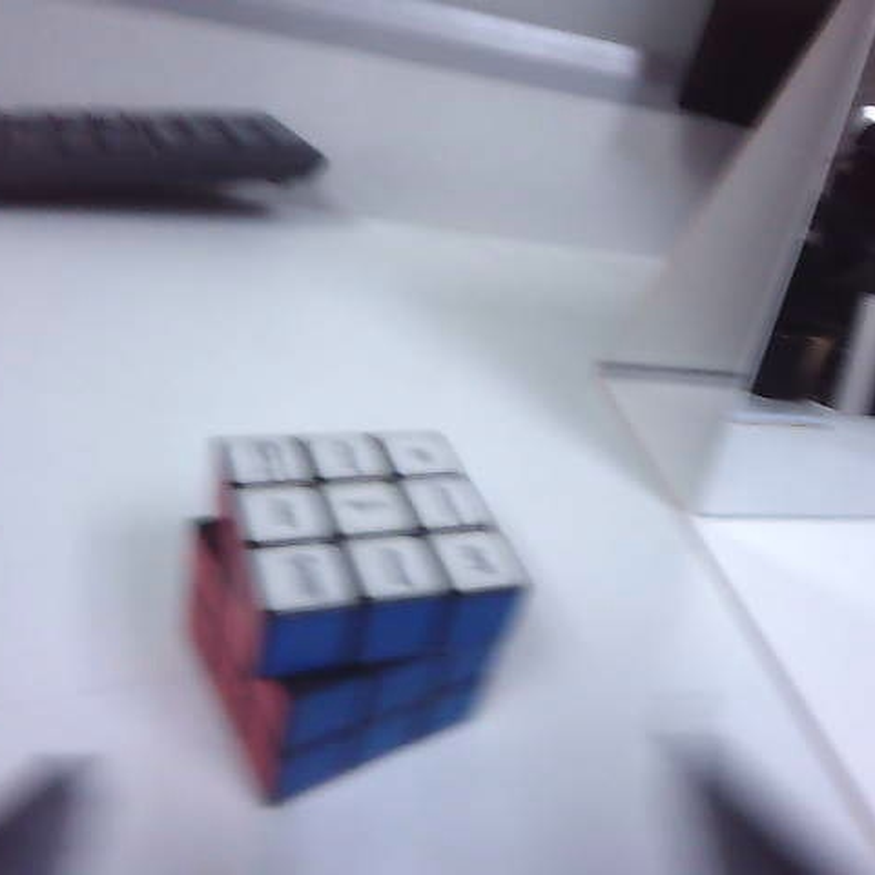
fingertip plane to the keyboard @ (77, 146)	35.3 centimetres
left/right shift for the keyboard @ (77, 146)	Left 17.7 centimetres
